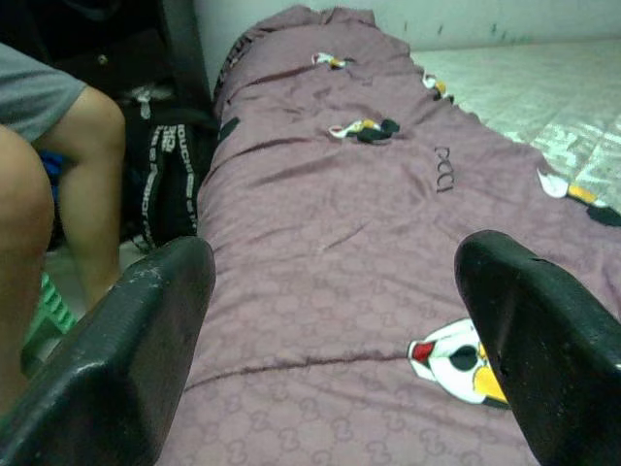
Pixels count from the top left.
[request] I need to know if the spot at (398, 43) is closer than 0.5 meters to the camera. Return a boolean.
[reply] false
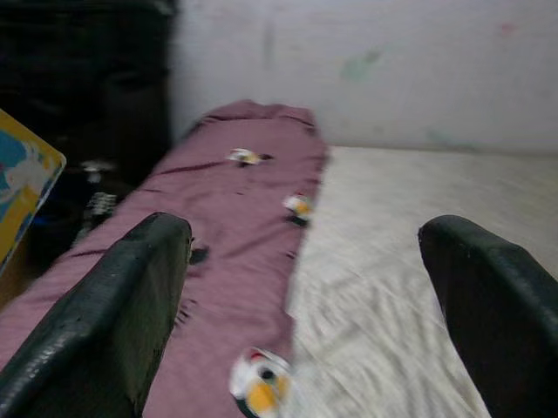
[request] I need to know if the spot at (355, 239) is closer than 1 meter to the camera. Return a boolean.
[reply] true
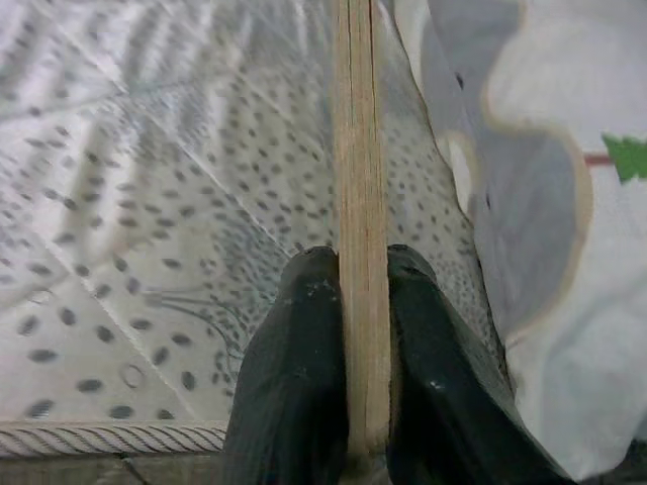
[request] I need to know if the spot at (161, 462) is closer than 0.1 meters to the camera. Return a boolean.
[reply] false
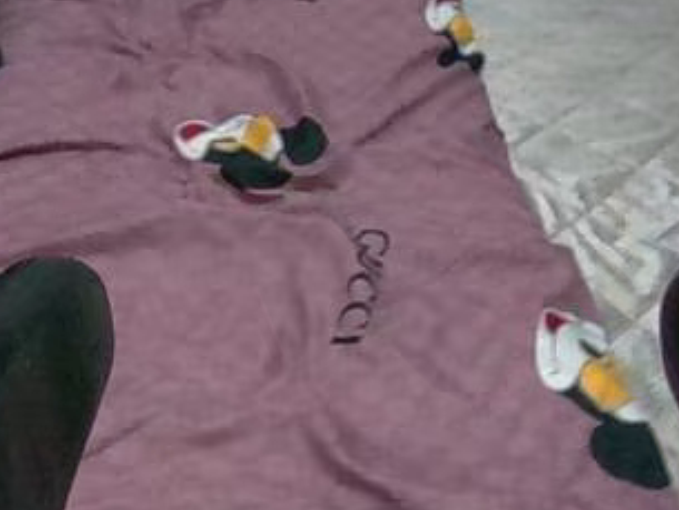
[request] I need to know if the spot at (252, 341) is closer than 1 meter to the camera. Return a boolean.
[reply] true
